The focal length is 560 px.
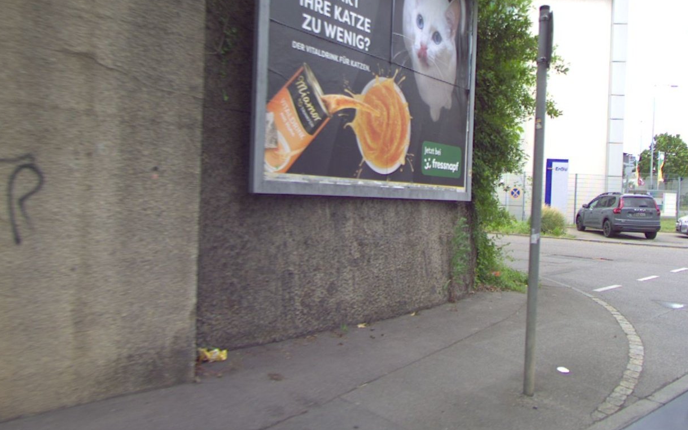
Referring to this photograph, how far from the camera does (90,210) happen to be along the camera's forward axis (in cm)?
338

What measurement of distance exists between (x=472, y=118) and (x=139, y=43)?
194 inches

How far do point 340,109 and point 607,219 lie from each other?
1877 centimetres

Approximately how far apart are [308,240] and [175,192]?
1.81m

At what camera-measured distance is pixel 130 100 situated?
3.53m

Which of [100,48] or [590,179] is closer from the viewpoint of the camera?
[100,48]

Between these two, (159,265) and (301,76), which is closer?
(159,265)

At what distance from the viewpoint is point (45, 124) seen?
10.4 ft

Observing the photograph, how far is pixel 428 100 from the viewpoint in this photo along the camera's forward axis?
6687 millimetres

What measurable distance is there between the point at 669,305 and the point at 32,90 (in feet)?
27.1

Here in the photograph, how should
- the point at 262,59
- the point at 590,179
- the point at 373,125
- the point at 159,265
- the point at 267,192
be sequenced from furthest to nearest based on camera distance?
the point at 590,179 > the point at 373,125 > the point at 267,192 > the point at 262,59 > the point at 159,265

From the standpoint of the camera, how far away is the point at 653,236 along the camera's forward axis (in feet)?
66.8

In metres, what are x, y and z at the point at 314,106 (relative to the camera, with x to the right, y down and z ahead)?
(-0.27, -0.96, 5.11)

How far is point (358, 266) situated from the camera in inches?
229

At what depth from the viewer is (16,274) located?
10.2 feet

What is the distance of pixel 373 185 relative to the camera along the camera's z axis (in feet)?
19.3

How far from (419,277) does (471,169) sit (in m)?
2.08

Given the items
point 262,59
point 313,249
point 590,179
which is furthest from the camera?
point 590,179

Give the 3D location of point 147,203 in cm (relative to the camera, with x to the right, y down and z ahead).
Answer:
(-127, -7, 361)

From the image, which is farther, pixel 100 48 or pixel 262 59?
pixel 262 59

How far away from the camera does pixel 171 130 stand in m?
3.70

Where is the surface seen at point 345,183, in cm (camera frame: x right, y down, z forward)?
(2, -31, 555)

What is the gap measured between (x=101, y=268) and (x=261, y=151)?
173 centimetres
